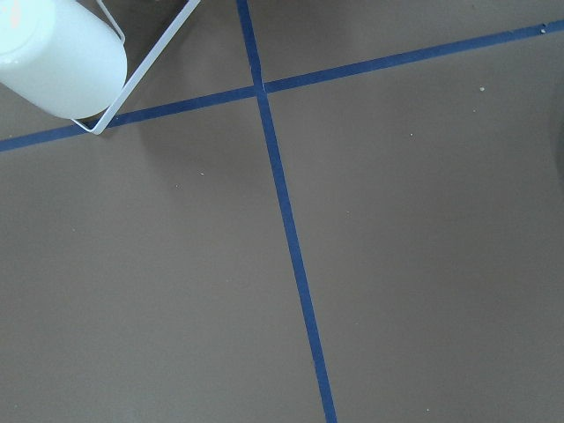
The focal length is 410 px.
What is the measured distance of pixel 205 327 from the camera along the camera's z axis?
1.228 feet

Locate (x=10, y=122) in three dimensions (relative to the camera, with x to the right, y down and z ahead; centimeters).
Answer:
(-24.9, -8.4, 37.4)

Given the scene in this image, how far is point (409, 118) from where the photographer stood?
374mm

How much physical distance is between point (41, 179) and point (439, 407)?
41.9 centimetres

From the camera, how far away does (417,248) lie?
0.374m

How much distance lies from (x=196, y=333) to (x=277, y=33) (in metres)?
0.283

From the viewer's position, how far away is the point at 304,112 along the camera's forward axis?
0.374 metres

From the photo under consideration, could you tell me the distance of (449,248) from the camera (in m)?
0.374

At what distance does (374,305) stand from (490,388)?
131 mm

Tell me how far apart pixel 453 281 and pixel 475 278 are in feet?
0.067

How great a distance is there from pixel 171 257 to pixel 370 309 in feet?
0.616

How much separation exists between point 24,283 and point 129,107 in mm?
188

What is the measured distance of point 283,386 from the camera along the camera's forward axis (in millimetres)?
374

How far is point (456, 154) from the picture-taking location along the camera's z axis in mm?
374

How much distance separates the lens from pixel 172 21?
14.69 inches

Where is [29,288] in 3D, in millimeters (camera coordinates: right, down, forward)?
(-231, 68, 374)

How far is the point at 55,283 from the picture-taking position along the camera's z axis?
1.227 feet

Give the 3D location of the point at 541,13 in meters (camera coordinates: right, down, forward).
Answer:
(0.238, -0.184, 0.373)
